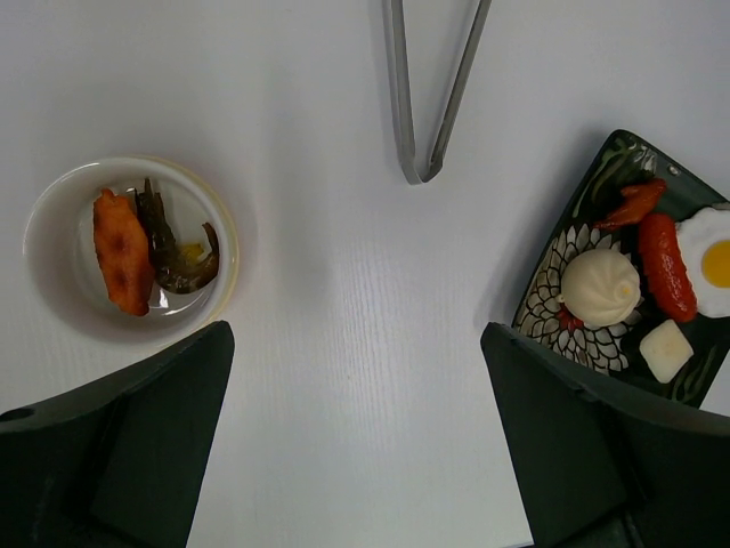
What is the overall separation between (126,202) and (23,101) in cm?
10.1

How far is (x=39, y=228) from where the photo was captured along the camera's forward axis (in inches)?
9.58

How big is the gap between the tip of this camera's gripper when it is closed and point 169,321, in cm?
18.3

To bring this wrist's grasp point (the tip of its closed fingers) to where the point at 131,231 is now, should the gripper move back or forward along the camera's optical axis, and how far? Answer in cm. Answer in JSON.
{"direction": "forward", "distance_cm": 11.0}

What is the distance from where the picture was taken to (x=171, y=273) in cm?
28.2

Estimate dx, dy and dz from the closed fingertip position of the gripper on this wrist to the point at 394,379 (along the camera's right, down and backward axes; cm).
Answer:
(2.3, 5.8, -19.1)

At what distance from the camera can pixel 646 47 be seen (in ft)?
1.177

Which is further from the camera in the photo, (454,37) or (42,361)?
(454,37)

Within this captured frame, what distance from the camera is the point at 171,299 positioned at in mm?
288

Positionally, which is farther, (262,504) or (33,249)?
(262,504)

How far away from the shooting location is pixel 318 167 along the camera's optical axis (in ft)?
1.036

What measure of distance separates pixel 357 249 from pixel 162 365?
0.758 feet

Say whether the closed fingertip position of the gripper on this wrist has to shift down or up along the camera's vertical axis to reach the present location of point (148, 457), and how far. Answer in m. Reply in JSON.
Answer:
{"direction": "down", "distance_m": 0.017}

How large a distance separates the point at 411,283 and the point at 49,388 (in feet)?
0.848

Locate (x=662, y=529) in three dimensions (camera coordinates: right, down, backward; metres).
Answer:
(0.045, 0.038, -0.067)

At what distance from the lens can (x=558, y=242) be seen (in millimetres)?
337

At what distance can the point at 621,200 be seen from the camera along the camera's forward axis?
35.2 cm

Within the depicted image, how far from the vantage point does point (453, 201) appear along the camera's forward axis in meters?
0.338

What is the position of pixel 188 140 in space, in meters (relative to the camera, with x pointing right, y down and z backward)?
(-0.120, -0.092, -0.298)

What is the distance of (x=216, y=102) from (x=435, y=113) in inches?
6.12

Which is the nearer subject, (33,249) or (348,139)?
(33,249)

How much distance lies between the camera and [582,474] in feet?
0.282

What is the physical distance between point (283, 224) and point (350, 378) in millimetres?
124

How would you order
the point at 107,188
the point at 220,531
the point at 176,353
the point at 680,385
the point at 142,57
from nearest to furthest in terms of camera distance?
the point at 176,353 < the point at 107,188 < the point at 142,57 < the point at 220,531 < the point at 680,385

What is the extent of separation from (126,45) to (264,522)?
0.346 meters

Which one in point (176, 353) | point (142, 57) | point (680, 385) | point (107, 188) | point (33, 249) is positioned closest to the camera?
point (176, 353)

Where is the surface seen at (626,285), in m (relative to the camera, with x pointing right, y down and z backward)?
(0.189, 0.006, -0.320)
